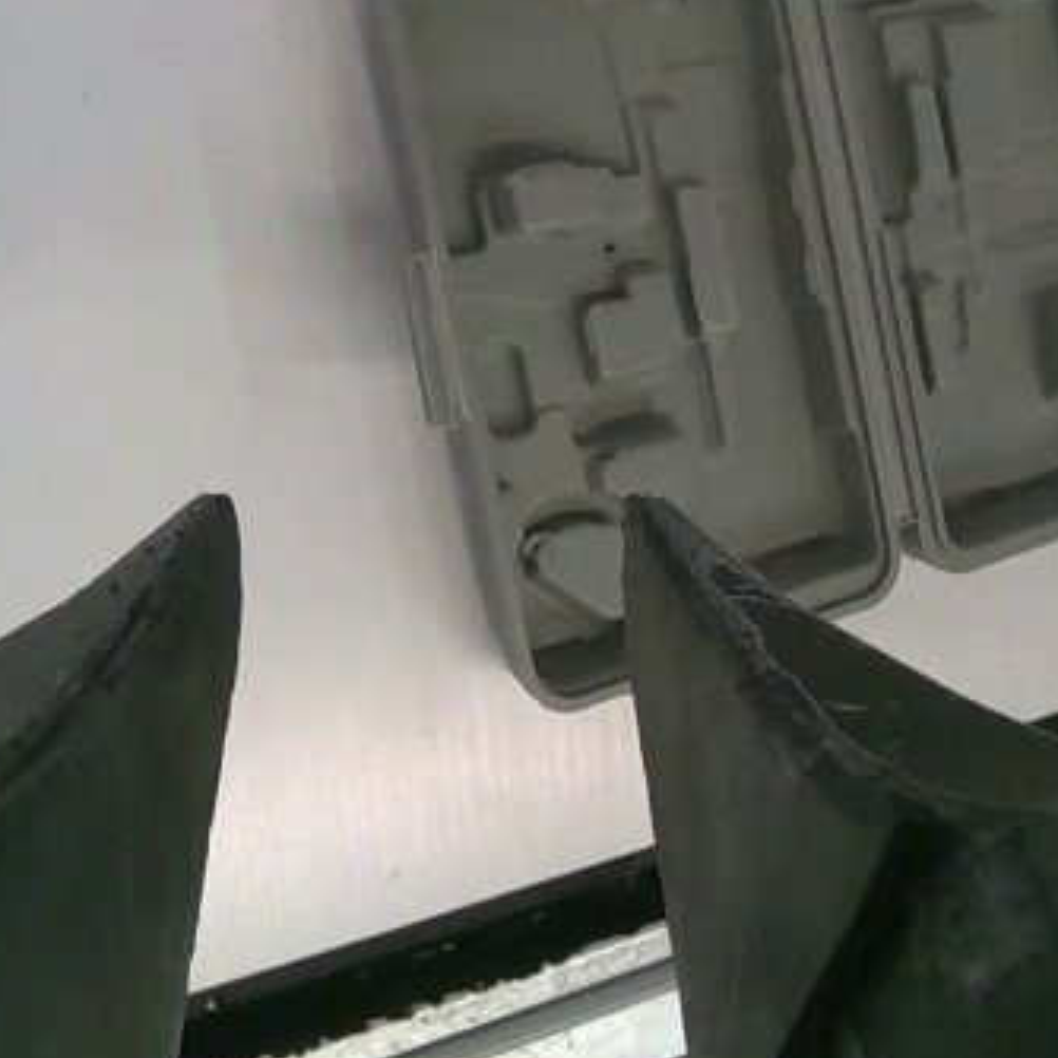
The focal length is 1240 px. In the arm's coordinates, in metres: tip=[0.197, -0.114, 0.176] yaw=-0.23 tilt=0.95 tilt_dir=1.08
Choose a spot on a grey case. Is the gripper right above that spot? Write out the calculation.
Grey case: at (799, 251)
Where the gripper would land: (208, 466)
Error right in the image: about 0.165 m
Error up in the image: about 0.058 m
Image right, in the arm's axes = (cos(yaw), sin(yaw)) = (cos(-0.23), sin(-0.23)) = (0.974, -0.228)
Image up, in the arm's axes = (-sin(yaw), cos(yaw)) = (0.228, 0.974)
Move = error right * image right + error up * image up = 0.165 * (0.974, -0.228) + 0.058 * (0.228, 0.974) = (0.174, 0.019) m
Goal = tip + move = (0.197, -0.114) + (0.174, 0.019) = (0.371, -0.095) m
Length of the move = sqrt(0.174^2 + 0.019^2) = 0.175 m
Lined up (within 0.02 m)? 0.175 >= 0.02, so no
